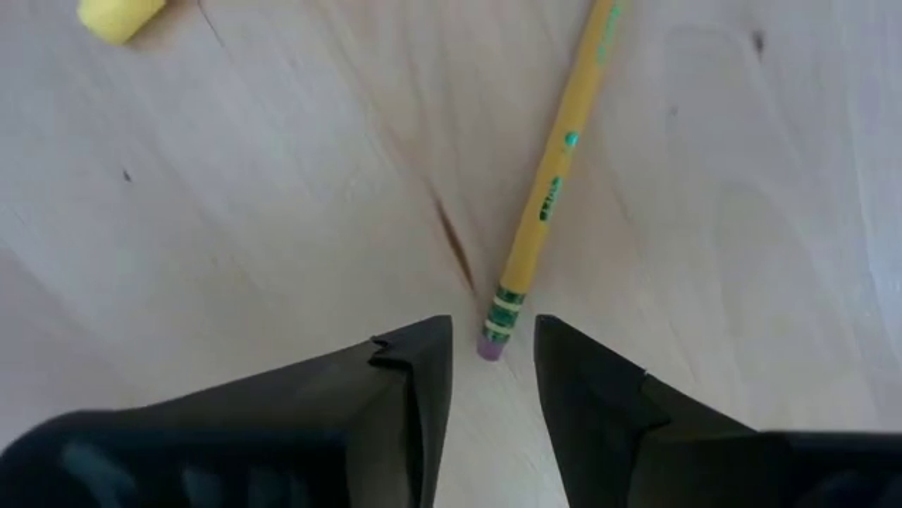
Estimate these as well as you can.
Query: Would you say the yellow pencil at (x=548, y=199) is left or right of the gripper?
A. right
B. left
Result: A. right
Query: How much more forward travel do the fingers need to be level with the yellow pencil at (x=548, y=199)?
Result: 14mm
